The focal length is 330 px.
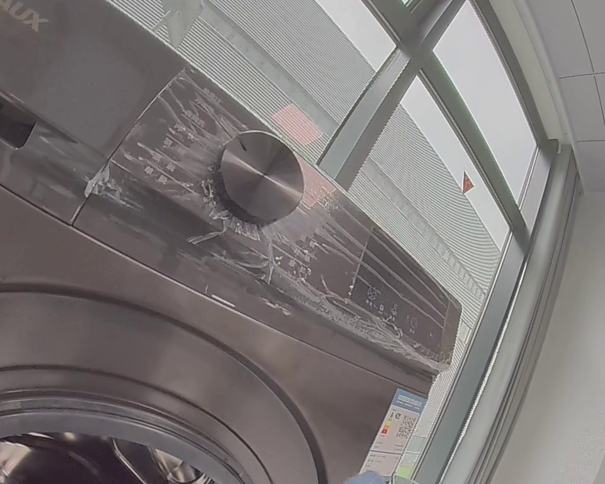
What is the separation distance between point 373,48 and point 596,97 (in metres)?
1.556

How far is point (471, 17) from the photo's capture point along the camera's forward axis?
1.532m

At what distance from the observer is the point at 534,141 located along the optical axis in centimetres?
206.7

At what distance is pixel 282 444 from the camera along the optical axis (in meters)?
0.238

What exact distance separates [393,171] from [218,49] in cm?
78.7

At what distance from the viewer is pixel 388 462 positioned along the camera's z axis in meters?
0.297

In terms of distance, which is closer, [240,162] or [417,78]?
[240,162]

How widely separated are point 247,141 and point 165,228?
0.072 m

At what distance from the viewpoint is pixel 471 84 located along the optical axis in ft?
5.162

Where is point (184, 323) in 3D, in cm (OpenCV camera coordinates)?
(-7.5, 4.9, 20.1)

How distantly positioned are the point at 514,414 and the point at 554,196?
63.28 inches

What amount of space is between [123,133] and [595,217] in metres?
3.044

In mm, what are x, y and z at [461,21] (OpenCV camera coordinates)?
(771, -1232, 1490)

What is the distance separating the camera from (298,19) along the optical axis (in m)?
1.112

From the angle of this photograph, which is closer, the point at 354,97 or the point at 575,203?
the point at 354,97

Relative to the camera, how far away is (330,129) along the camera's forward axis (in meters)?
1.223

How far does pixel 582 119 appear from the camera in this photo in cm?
171.6

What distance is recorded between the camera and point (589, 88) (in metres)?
1.506

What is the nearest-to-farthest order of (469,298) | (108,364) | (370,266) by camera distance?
(108,364) → (370,266) → (469,298)

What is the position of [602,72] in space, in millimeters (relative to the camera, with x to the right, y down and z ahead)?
(1680, -1139, 1362)

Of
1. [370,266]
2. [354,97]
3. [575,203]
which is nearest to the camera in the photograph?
[370,266]

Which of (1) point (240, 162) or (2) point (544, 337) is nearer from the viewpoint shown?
(1) point (240, 162)

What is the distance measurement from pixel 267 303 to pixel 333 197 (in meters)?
0.096
